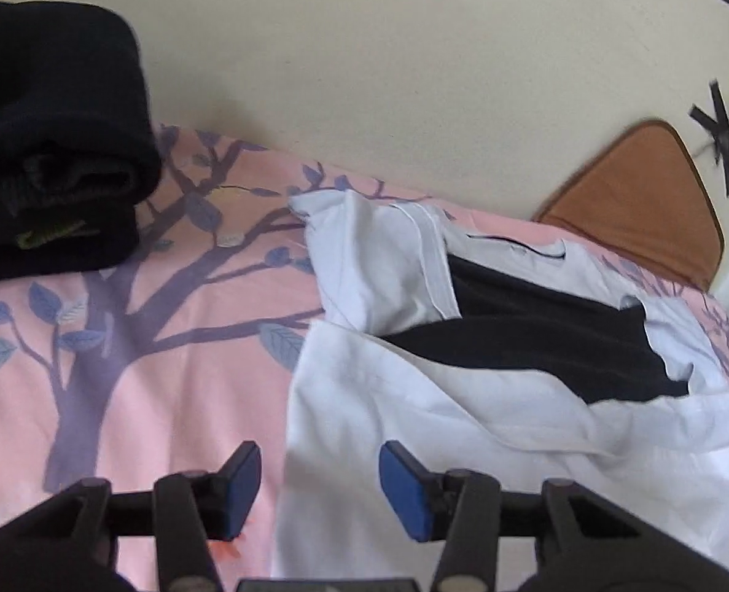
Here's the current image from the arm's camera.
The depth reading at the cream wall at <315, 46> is 14.2 inches.
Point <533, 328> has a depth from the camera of 11.6 inches.
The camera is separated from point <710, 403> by 12.1 inches.
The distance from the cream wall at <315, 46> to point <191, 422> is 13.1 inches.
